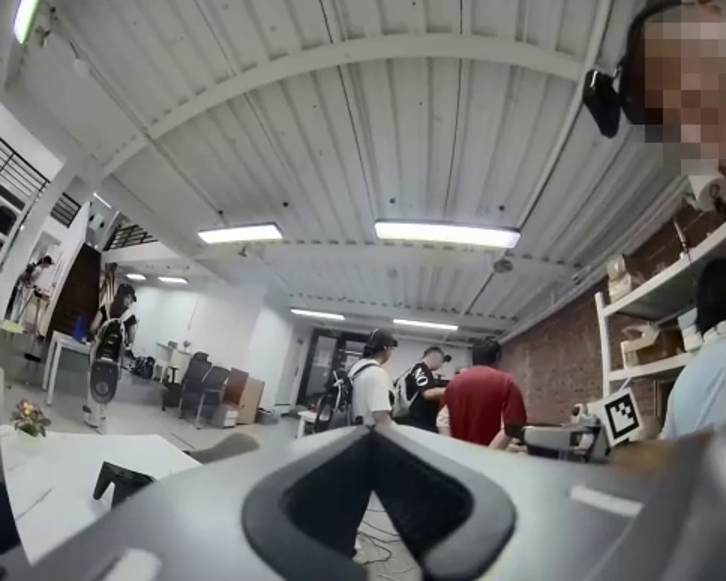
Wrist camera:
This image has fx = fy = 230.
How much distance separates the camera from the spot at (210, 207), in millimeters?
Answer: approx. 2527 millimeters
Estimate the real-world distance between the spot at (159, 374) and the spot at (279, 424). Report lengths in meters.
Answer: approx. 2.731 meters
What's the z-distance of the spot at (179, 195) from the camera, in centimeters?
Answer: approx. 241.2 centimeters
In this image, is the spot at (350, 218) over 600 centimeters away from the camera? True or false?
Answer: false
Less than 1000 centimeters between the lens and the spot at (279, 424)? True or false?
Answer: true
